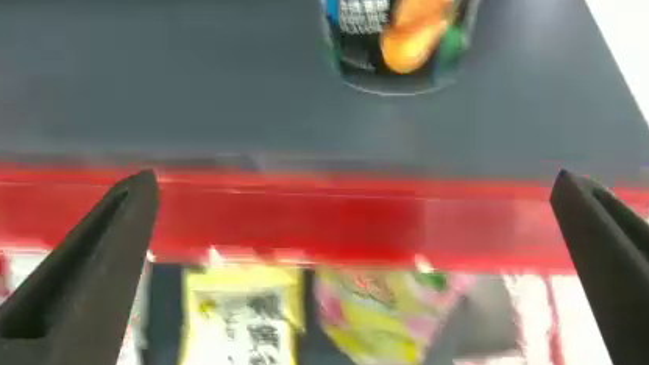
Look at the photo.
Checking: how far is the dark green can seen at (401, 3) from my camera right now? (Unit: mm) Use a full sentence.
From the lens, the dark green can seen at (401, 3) is about 196 mm away.

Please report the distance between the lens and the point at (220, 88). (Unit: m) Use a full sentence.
The range from the camera to the point at (220, 88) is 0.241 m.

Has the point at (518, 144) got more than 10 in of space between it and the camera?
no

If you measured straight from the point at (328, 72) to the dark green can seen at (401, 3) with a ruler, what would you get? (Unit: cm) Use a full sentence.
The distance from the point at (328, 72) to the dark green can seen at (401, 3) is 6.0 cm.

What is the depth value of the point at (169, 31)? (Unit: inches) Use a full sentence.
Relative to the camera, the point at (169, 31) sits at a depth of 10.7 in.

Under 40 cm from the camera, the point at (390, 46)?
yes

